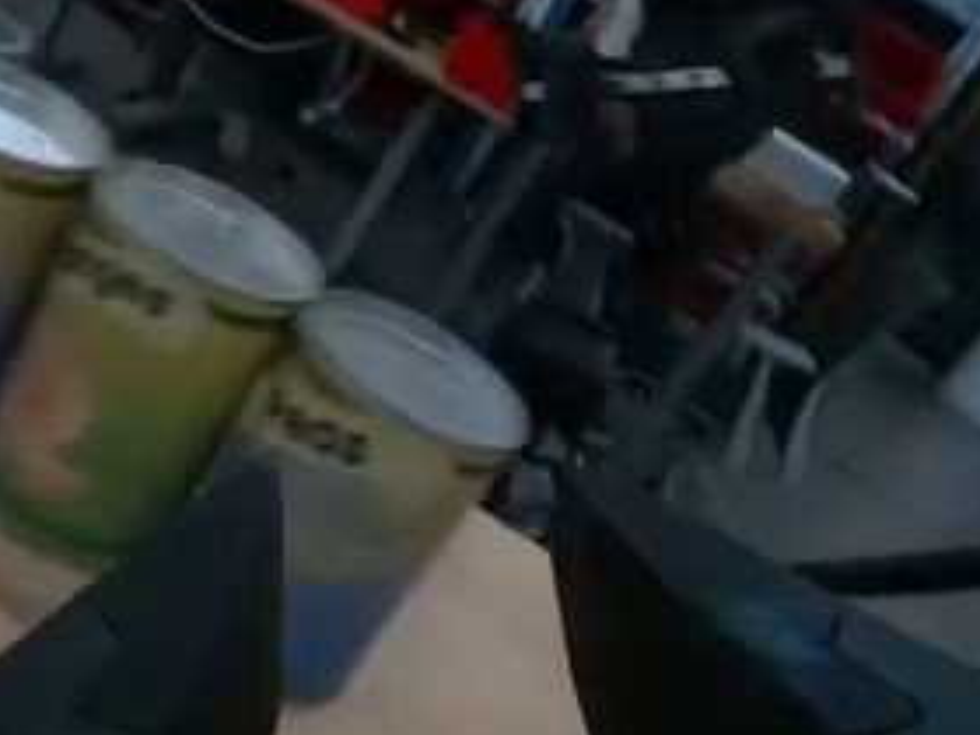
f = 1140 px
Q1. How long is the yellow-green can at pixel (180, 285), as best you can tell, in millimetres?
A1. Approximately 112mm

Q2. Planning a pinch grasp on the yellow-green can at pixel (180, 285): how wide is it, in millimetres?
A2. Approximately 60mm

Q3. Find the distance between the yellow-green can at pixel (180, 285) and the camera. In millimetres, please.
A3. Approximately 281mm

